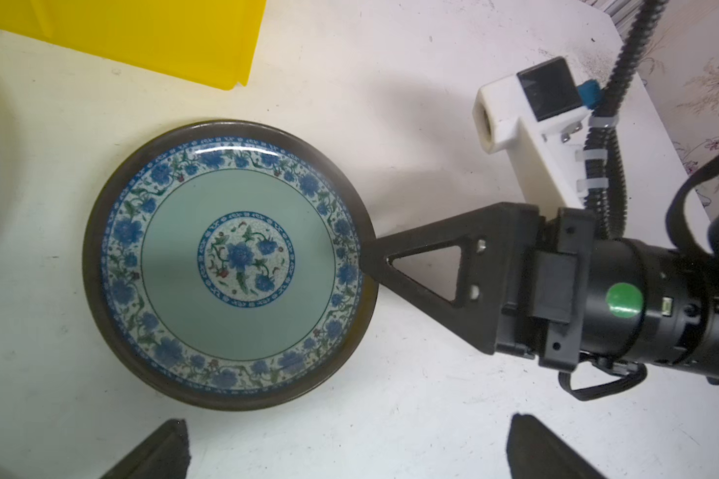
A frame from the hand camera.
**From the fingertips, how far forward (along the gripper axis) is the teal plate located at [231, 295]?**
0.090 meters

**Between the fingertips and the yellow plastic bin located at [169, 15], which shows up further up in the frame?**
the yellow plastic bin located at [169, 15]

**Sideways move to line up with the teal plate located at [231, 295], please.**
left: 0.063 meters

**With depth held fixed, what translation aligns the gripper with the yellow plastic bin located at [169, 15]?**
left: 0.090 meters; up: 0.111 meters

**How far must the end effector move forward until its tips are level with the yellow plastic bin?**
0.140 meters

